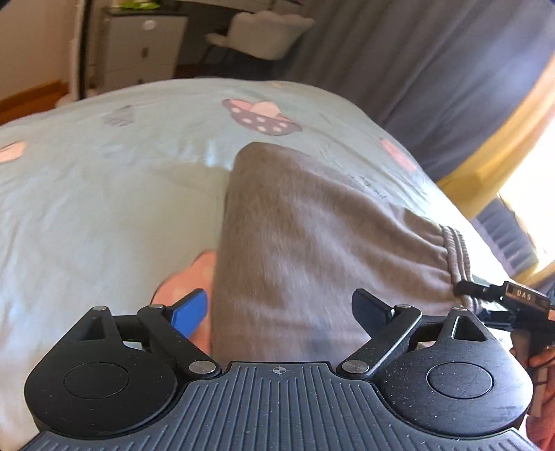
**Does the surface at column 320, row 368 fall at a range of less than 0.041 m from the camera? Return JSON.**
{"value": false}

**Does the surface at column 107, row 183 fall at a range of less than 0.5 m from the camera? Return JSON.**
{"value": true}

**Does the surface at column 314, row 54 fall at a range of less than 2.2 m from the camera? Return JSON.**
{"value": true}

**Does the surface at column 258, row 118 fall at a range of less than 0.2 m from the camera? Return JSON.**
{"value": false}

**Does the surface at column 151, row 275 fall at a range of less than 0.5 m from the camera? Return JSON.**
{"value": true}

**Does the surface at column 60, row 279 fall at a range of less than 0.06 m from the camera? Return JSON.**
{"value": false}

